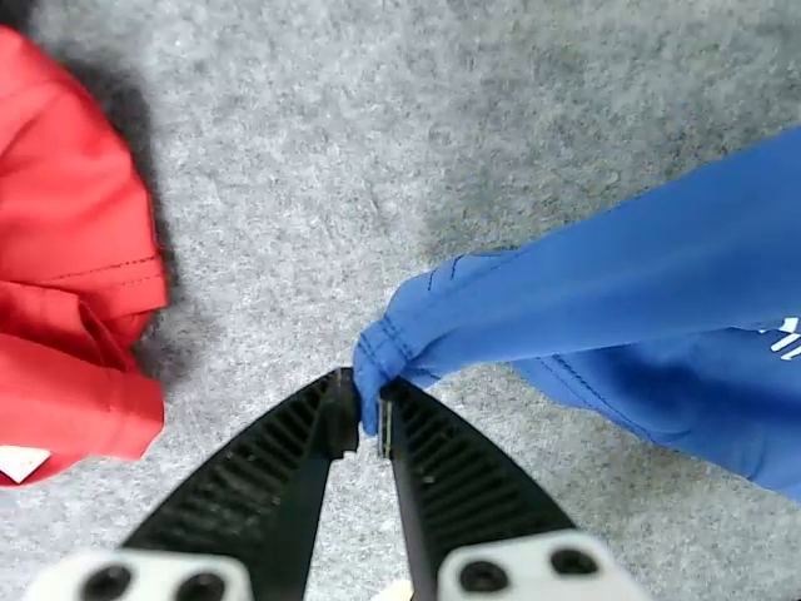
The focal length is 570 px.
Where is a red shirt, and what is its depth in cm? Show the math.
Position in the image: (69, 288)
Opposite edges: (84, 89), (84, 457)
Size in pixels = 457 - 89 = 368 px
True size: about 11.9 cm
Distance from the camera = focal length * true size / size in pixels = 570 * 11.9 / 368 = 18.4 cm
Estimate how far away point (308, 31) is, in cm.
16.8
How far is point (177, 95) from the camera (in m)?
0.18
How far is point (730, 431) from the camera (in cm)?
20.6
